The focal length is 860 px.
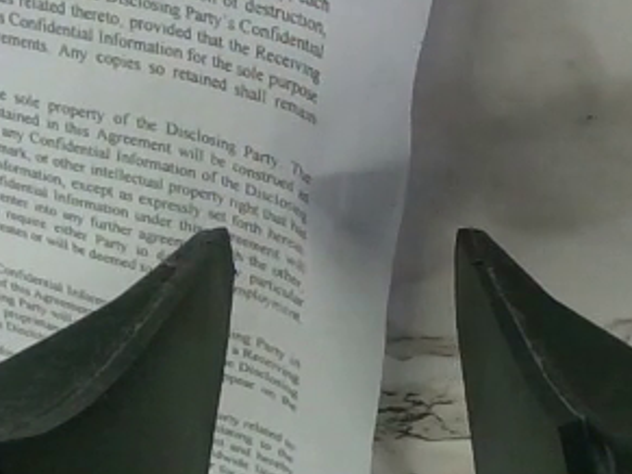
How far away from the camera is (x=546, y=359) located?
90 mm

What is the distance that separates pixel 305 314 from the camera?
184 mm

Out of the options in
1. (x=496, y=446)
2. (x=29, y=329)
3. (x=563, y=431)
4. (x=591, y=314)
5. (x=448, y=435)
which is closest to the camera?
(x=563, y=431)

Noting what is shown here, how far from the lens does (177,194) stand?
0.590 ft

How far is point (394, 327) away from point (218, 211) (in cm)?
4.3

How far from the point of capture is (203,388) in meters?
0.129

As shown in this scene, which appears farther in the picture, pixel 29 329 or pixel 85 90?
pixel 29 329

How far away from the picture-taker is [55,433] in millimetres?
74

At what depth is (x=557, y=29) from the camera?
0.444ft

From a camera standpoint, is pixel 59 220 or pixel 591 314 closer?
pixel 591 314

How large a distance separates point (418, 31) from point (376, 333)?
0.217ft

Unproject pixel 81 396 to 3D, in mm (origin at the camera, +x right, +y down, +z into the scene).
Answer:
(-22, 15, 84)

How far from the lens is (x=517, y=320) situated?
0.102 meters

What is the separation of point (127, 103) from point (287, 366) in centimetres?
6.7

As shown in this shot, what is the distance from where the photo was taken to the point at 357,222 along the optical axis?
0.168m

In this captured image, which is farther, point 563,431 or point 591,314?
point 591,314

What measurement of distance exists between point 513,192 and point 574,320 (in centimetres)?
5.4

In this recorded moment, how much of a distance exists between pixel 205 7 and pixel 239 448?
110 millimetres

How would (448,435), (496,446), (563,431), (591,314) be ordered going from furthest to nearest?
(448,435) > (591,314) > (496,446) > (563,431)

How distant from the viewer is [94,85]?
17.4cm

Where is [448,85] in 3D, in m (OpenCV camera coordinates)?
(0.023, -0.027, 0.147)

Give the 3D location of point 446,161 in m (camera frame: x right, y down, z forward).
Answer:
(0.024, -0.014, 0.155)

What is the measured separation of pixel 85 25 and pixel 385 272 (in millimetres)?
77
